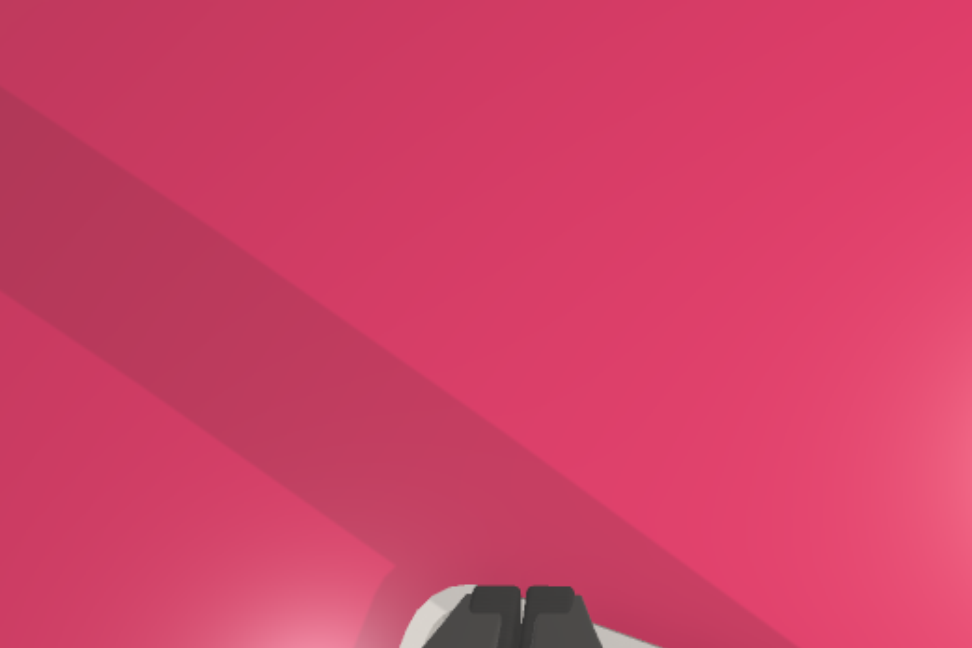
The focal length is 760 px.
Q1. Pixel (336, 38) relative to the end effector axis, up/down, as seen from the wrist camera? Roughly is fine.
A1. 4 inches up.

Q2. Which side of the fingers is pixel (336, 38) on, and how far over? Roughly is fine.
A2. 4 inches to the left.

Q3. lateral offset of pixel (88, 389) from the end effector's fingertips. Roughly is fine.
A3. 7 inches to the left.

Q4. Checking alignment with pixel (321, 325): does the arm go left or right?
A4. Left.

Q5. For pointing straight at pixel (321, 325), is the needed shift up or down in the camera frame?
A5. Up.

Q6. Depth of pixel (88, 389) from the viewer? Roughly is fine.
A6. ~11 inches.

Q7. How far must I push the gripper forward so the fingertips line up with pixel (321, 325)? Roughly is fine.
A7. ~7 inches.

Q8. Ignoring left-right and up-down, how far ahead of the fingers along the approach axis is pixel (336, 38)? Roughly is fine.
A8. ~9 inches.

